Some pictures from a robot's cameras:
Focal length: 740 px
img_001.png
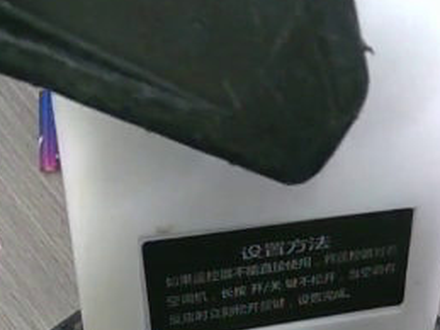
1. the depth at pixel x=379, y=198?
0.095 meters.
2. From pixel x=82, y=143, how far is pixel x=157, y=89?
0.023 meters.
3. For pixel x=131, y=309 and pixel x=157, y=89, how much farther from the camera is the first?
0.031 meters.
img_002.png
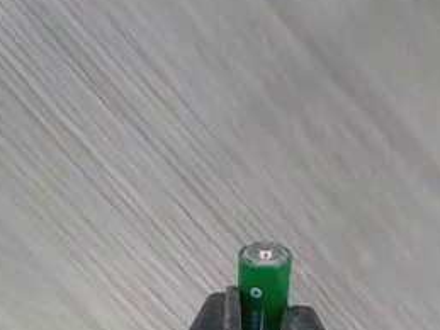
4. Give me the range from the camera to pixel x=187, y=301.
0.265 meters.
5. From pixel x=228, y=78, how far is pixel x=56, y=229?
0.082 meters.
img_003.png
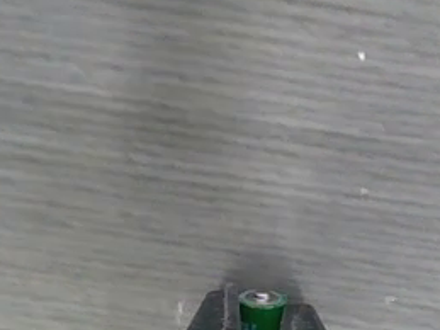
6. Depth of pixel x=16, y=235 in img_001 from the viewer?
0.382 meters.
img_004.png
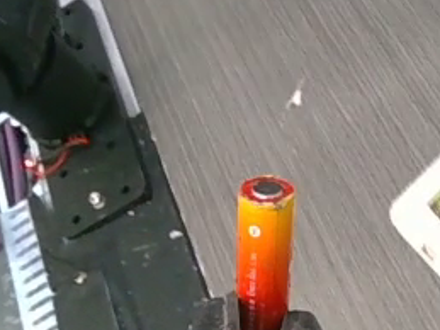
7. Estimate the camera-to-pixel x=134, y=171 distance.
0.495 meters.
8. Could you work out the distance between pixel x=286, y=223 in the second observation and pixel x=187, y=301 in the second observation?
0.046 meters.
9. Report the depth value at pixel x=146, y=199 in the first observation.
0.090 meters.
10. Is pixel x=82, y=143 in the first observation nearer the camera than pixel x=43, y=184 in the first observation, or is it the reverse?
Pixel x=82, y=143 in the first observation.
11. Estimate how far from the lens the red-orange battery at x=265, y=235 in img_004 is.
0.128 meters.
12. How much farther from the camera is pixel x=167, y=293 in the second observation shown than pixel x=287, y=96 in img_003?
0.124 meters.
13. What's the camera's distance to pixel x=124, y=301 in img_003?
0.152 meters.
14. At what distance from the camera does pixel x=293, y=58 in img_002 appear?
0.257 meters.
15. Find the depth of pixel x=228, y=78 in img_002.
0.260 meters.
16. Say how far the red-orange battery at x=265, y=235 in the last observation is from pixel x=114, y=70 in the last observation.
0.447 meters.
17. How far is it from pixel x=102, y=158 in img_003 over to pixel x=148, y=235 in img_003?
0.018 meters.
